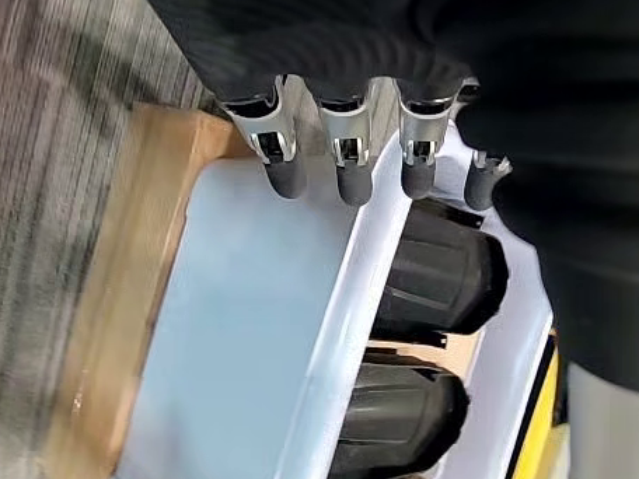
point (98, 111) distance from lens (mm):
582
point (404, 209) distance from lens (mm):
252
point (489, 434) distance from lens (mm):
498
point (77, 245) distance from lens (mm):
576
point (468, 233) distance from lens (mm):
432
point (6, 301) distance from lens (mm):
542
